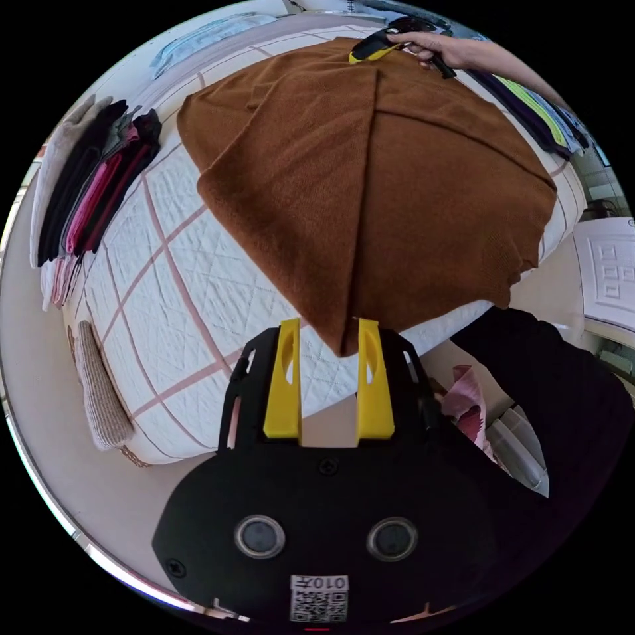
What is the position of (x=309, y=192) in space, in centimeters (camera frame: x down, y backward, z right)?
(-13.2, -17.2, -0.8)

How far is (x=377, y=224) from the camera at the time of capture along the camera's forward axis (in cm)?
17.3

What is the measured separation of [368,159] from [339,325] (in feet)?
0.631

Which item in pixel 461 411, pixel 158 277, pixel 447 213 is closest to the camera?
pixel 447 213

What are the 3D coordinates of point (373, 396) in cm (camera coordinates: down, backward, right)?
(3.3, -7.2, 2.4)

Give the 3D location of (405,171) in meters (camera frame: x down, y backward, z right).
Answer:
(-0.168, -0.160, 0.099)

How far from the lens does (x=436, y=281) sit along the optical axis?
0.177 m

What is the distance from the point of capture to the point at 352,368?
21.1cm

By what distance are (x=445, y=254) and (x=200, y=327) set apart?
0.312 meters

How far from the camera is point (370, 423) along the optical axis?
62 millimetres

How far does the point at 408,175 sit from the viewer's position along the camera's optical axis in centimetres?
16.1

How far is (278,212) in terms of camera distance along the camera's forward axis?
0.580ft

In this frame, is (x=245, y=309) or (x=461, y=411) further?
(x=461, y=411)

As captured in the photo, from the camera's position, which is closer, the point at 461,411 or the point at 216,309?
the point at 216,309

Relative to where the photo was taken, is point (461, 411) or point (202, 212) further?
point (461, 411)

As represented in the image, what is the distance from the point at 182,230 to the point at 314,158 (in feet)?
0.648

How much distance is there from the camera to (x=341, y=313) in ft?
0.605

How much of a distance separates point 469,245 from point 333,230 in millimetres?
166

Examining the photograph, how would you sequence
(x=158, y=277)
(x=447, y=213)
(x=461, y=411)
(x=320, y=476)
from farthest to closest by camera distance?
(x=461, y=411) > (x=158, y=277) > (x=447, y=213) > (x=320, y=476)

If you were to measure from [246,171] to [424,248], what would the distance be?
8.86 inches

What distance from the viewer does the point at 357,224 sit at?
173 millimetres

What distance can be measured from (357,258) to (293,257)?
64mm

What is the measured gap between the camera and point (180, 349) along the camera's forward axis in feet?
0.748
